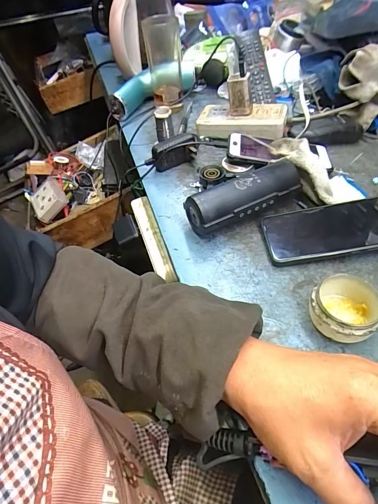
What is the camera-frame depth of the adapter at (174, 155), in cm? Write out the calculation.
Opposite edges: (151, 157), (197, 141)
Physical size parallel to the image plane ≈ 7.7 cm
Size in pixels = √((197 - 151)² + (157 - 141)²) = 49 px
Focal length ≈ 320 px
Distance from the camera = focal length · physical size / size in pixels = 320 · 7.7 / 49 = 50.3 cm
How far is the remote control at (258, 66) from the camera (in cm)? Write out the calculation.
Opposite edges: (246, 31), (265, 103)
Physical size parallel to the image plane ≈ 14.0 cm
Size in pixels = √((265 - 246)² + (103 - 31)²) = 74 px
Distance from the camera = focal length · physical size / size in pixels = 320 · 14.0 / 74 = 60.5 cm
